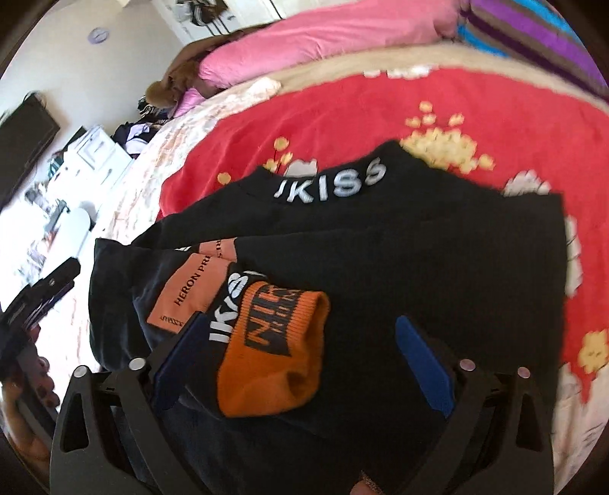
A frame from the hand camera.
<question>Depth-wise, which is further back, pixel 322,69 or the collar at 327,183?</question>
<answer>pixel 322,69</answer>
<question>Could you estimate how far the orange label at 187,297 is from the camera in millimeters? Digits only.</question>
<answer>155</answer>
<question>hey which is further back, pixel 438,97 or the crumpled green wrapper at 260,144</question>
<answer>Crumpled green wrapper not found.</answer>
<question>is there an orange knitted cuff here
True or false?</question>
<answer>True.</answer>
